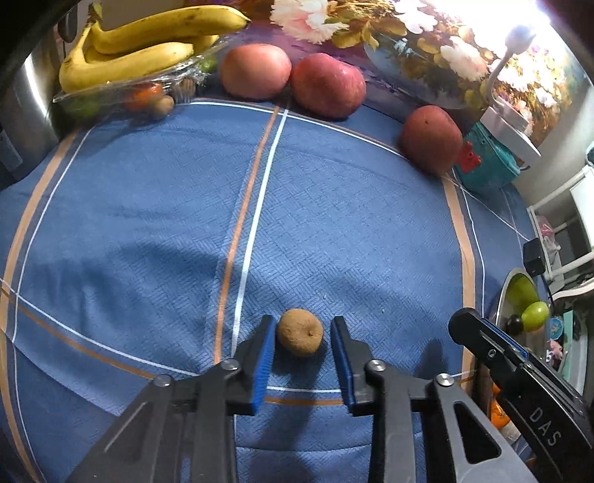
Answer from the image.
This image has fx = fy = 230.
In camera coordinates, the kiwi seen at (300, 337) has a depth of 112 mm.
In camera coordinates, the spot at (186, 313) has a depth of 117 mm.
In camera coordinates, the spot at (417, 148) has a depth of 198 mm.
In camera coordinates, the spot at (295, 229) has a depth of 151 mm.
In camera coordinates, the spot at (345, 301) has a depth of 145 mm.
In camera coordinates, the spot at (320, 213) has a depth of 161 mm.
